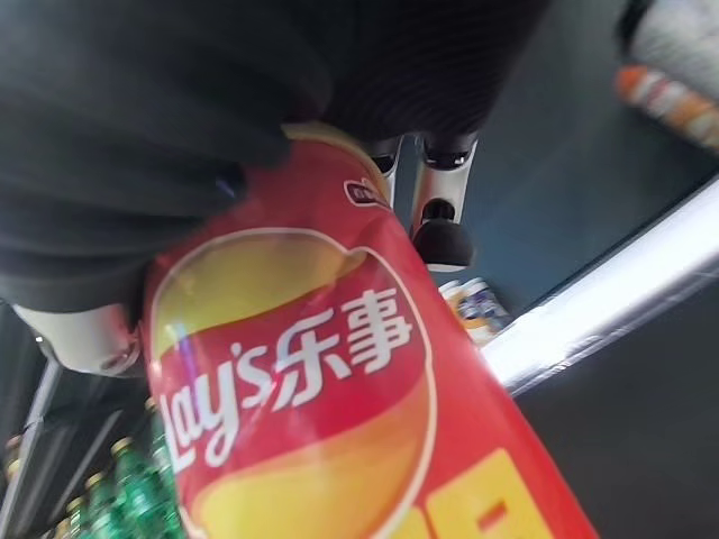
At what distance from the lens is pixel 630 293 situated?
0.191 meters

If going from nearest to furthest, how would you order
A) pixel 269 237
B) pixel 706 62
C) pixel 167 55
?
pixel 167 55 → pixel 269 237 → pixel 706 62

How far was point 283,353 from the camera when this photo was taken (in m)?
0.061

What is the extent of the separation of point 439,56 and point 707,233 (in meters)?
0.201

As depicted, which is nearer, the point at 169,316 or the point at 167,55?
the point at 167,55

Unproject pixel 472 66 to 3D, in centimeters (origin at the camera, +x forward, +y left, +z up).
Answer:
(6.5, -2.4, 4.1)

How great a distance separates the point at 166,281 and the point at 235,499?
42 mm

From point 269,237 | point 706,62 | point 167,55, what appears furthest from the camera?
point 706,62

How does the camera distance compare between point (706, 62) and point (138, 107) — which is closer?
point (138, 107)

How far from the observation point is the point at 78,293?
7.0cm

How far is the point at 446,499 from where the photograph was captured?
5.8 centimetres

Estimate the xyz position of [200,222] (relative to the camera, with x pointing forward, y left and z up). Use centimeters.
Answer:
(6.6, 2.6, 1.2)

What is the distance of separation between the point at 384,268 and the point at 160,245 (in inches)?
1.64

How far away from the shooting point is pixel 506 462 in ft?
0.196

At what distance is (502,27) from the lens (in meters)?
0.060

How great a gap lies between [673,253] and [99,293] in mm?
249

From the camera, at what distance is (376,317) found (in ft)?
0.202

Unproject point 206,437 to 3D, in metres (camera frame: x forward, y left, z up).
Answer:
(0.063, 0.024, -0.027)

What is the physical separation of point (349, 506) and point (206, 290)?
0.045 meters

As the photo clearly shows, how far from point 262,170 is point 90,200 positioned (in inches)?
1.12

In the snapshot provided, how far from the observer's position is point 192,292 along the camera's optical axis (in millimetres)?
67

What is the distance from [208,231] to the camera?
0.070 m

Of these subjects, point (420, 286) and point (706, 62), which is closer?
point (420, 286)
